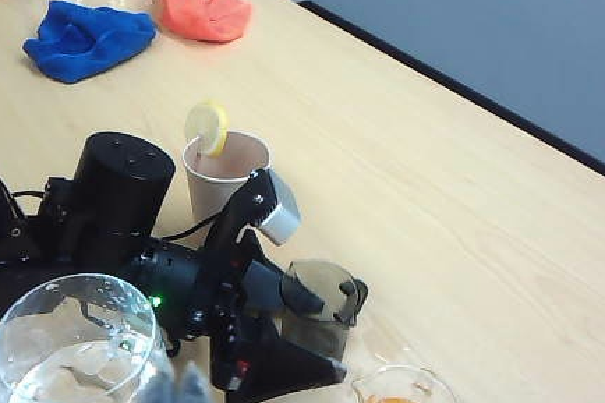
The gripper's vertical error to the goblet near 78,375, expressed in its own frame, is 0.146 meters down.
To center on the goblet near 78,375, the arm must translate left.
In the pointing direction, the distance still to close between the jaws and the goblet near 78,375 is 0.114 meters.
